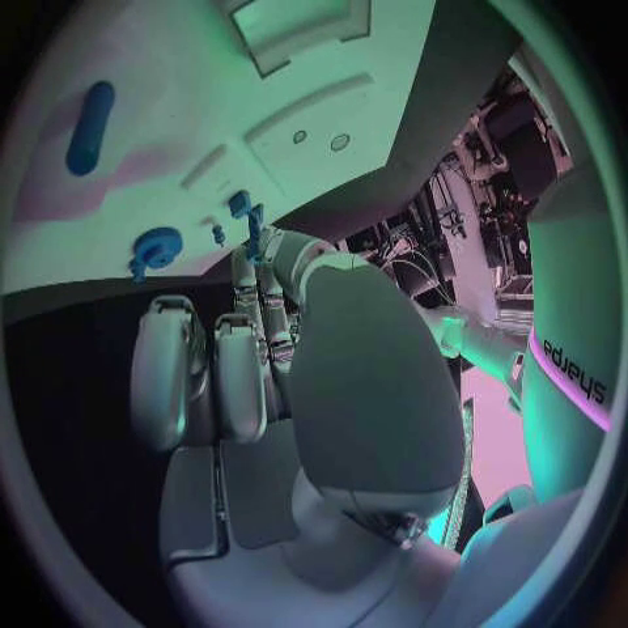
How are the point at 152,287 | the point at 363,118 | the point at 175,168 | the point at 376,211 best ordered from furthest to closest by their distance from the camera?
the point at 376,211
the point at 152,287
the point at 363,118
the point at 175,168

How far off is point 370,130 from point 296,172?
9.6cm

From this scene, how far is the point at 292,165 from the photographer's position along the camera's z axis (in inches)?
6.54

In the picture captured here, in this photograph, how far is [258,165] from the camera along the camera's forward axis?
0.481 feet

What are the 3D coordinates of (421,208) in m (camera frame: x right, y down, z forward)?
(0.371, -0.278, 0.480)

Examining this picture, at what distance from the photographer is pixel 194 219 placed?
0.557ft

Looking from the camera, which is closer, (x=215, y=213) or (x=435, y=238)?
(x=215, y=213)

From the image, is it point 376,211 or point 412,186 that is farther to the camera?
point 376,211

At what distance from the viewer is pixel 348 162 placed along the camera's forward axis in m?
0.203

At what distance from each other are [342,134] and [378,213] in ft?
1.350

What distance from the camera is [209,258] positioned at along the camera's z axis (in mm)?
288

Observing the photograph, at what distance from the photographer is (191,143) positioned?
0.296 ft

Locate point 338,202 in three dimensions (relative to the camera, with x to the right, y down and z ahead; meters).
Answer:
(0.055, -0.174, 0.319)

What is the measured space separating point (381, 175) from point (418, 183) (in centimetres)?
17.9

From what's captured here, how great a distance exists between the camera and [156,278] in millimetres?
234

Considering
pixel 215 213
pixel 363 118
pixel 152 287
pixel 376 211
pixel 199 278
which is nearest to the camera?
pixel 363 118

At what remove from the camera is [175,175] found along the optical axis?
0.347ft

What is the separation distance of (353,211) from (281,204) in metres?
0.233

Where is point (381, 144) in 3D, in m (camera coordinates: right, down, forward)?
(0.095, -0.180, 0.184)

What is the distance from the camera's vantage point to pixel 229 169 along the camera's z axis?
0.133 m

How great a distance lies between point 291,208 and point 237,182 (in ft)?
0.403

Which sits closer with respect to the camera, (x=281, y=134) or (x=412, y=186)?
(x=281, y=134)

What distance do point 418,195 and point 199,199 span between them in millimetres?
591
